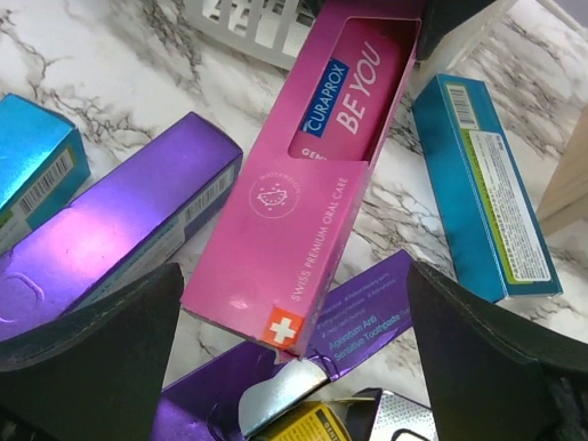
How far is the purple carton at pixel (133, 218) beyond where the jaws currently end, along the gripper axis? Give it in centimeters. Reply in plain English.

The approach-axis offset between the TCP and the purple carton at pixel (133, 218) is 6.4 centimeters.

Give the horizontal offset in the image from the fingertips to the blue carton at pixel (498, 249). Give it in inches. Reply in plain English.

The lateral shift required before the jaws line up with the blue carton at pixel (498, 249) is 5.2 inches to the right.

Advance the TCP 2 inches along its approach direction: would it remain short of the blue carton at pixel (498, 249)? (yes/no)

yes

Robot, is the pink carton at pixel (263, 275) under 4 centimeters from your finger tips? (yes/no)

yes

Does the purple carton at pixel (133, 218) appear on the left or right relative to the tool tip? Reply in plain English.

Horizontally, the purple carton at pixel (133, 218) is offset from the gripper to the left.

